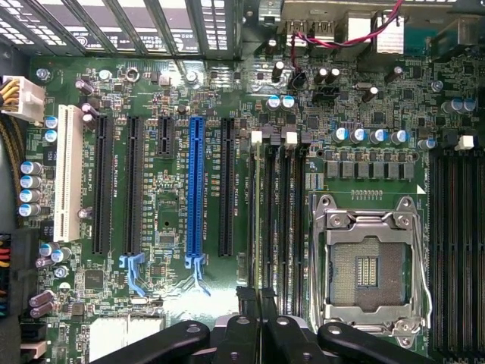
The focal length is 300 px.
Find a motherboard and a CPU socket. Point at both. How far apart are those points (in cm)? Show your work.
Motherboard: pixel (191, 181), depth: about 19.5 cm
CPU socket: pixel (367, 282), depth: about 19.9 cm
Offset across the image: about 13.6 cm
Depth offset = 19.9 - 19.5 = 0.4 cm
Total distance = sqrt(offset across the image^2 + depth offset^2) = sqrt(13.6^2 + 0.4^2) = 13.6 cm
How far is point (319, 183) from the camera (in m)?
0.20
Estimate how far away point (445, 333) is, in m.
0.20
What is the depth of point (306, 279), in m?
0.20
